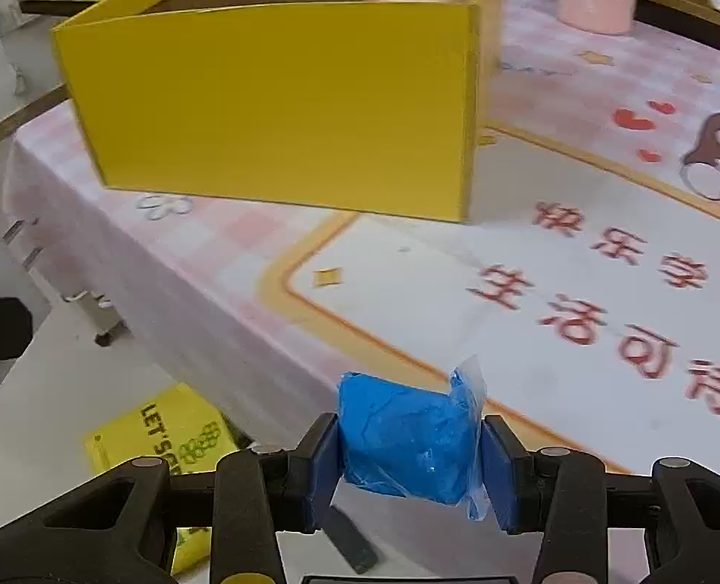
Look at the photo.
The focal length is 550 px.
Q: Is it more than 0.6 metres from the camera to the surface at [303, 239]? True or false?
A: False.
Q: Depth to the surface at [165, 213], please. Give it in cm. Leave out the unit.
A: 31.2
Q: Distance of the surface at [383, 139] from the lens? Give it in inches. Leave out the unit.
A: 10.0
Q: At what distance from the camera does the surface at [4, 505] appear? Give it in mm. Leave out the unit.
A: 923
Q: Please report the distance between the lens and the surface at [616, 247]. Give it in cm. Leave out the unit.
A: 26.5
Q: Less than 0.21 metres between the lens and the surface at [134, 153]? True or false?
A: False.
